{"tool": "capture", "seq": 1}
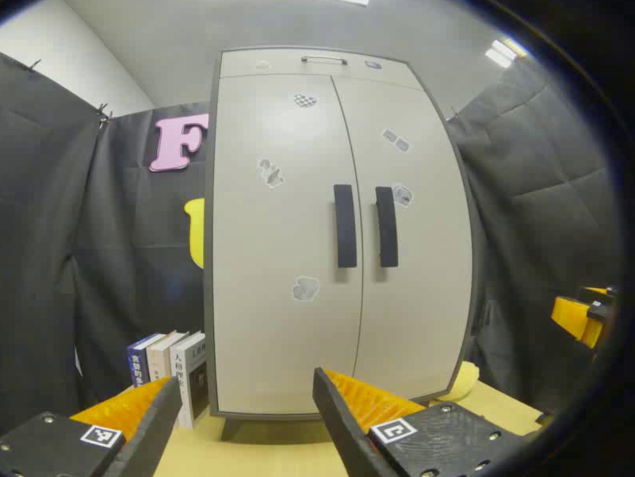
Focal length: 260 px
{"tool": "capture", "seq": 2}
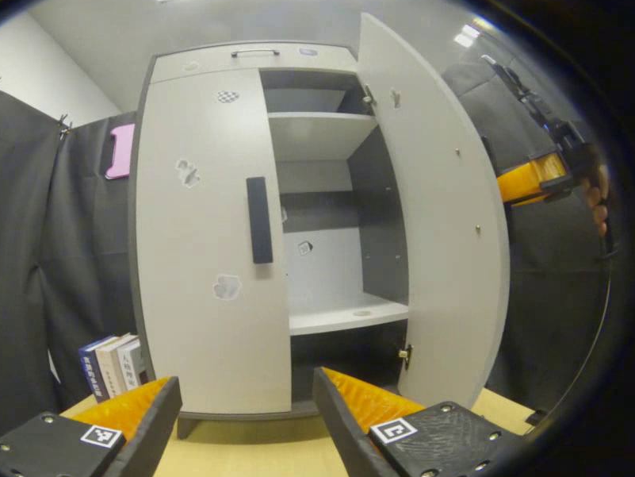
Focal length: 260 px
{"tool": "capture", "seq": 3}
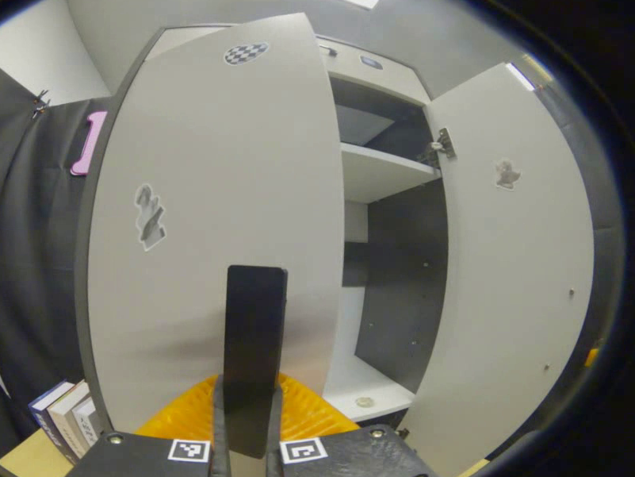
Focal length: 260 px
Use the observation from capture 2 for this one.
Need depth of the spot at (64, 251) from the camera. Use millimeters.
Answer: about 674 millimetres
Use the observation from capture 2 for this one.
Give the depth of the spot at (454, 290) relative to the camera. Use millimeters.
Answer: about 376 millimetres
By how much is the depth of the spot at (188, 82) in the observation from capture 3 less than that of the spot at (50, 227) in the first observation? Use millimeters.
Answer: 395 millimetres
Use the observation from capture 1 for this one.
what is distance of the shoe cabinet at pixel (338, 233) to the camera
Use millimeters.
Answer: about 431 millimetres
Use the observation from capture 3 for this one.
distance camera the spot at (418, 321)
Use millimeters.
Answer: about 458 millimetres
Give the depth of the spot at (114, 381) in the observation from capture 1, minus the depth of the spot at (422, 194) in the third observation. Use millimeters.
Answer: 220 millimetres
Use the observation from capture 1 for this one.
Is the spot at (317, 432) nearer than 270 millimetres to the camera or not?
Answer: no
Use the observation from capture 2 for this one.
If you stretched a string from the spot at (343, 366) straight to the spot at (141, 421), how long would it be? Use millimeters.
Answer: about 649 millimetres
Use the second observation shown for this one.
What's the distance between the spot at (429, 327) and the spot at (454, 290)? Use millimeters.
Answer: about 111 millimetres
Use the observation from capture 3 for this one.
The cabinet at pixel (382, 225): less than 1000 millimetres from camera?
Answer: yes
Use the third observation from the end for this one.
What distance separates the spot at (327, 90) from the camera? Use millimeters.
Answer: about 513 millimetres
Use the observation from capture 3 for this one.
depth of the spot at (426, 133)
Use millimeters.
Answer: about 446 millimetres
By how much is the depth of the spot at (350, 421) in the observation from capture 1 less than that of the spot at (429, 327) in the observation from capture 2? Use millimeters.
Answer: 349 millimetres
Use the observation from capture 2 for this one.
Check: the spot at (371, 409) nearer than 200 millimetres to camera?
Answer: yes
